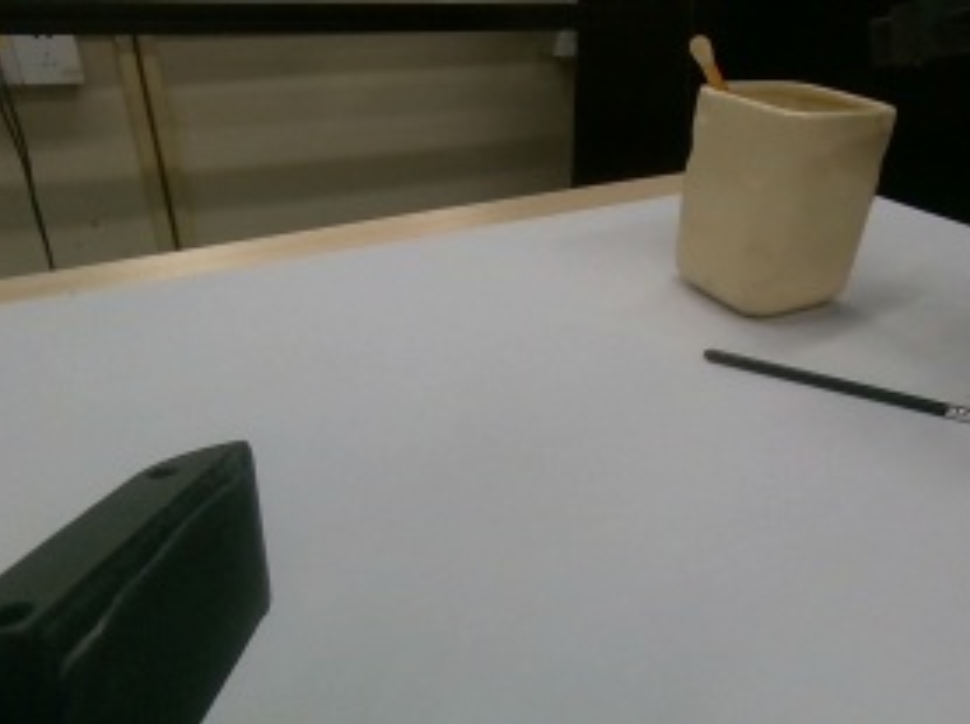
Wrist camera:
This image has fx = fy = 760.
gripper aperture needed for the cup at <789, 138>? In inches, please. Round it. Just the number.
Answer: 4
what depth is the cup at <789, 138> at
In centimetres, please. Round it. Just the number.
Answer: 36
